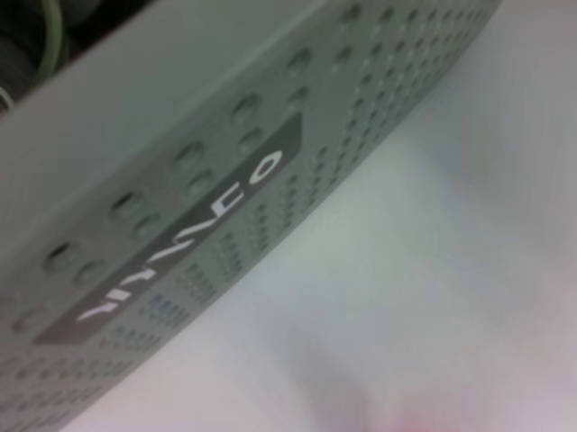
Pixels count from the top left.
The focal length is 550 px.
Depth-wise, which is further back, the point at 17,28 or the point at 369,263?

point at 369,263

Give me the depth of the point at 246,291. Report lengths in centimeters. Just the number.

20

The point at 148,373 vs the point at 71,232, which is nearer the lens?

point at 71,232

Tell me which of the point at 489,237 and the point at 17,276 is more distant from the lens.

point at 489,237

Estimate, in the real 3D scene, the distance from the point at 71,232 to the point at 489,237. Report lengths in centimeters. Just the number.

17

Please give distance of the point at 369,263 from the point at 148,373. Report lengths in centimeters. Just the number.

9

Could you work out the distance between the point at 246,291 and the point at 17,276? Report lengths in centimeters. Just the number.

14

